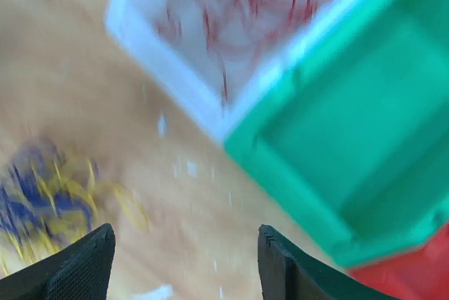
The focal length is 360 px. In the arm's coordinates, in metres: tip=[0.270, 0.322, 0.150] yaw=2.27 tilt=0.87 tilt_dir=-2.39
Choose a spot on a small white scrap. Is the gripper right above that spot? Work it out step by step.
Small white scrap: pixel (156, 296)
Where the gripper would land: (205, 212)
Offset right in the picture ~ -0.040 m
Offset up in the picture ~ -0.067 m
Picture right, in the arm's axes = (cos(yaw), sin(yaw)) = (cos(2.27), sin(2.27)) = (-0.644, 0.765)
Picture up, in the arm's axes = (-sin(yaw), cos(yaw)) = (-0.765, -0.644)
Move = offset right * picture right + offset up * picture up = -0.040 * (-0.644, 0.765) + (-0.067) * (-0.765, -0.644) = (0.077, 0.013) m
Goal = tip + move = (0.270, 0.322) + (0.077, 0.013) = (0.347, 0.335) m
Distance to move = sqrt(0.077**2 + 0.013**2) = 0.078 m
Lined up (within 0.02 m)? 0.078 >= 0.02, so no
